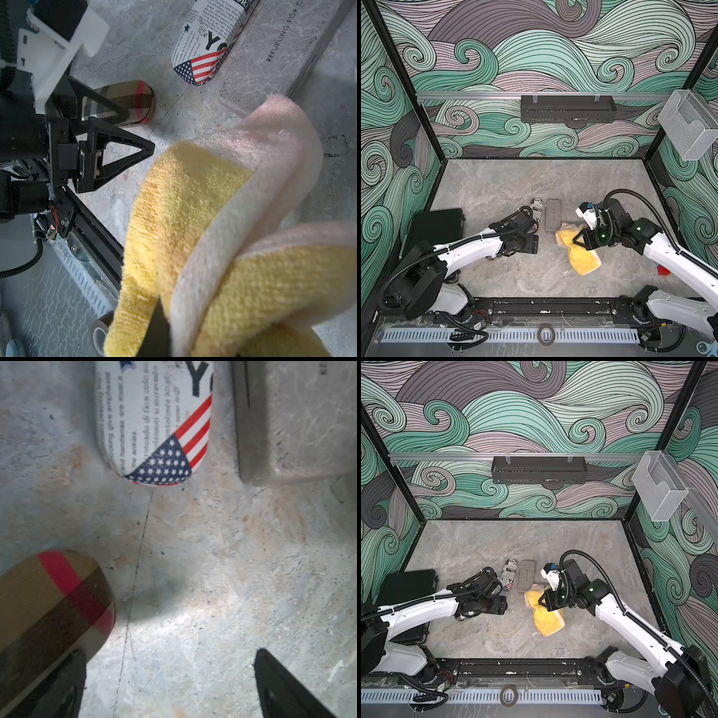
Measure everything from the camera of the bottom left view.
Prompt: How should the jaws travel relative to themselves to get to the plaid case near [11, 623]? Tell me briefly.
Response: About 7.6 centimetres left, 1.3 centimetres up and 0.7 centimetres forward.

